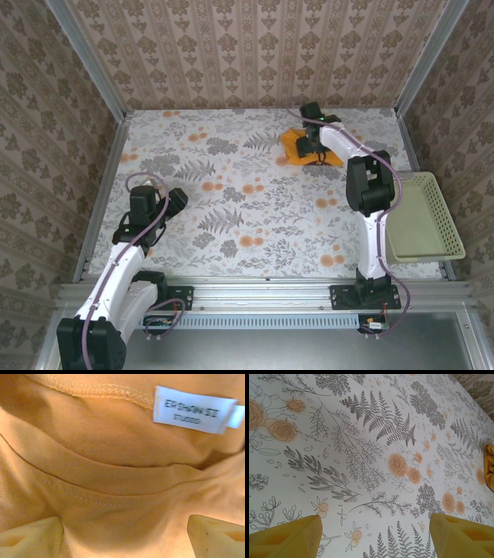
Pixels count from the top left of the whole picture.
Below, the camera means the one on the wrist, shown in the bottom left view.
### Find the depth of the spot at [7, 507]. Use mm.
roughly 89 millimetres

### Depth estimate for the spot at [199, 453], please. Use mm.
roughly 108 millimetres

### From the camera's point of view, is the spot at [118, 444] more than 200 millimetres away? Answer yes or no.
no

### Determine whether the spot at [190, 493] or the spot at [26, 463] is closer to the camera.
the spot at [26, 463]

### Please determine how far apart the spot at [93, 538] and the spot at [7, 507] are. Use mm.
roughly 56 millimetres

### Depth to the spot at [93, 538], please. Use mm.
roughly 100 millimetres

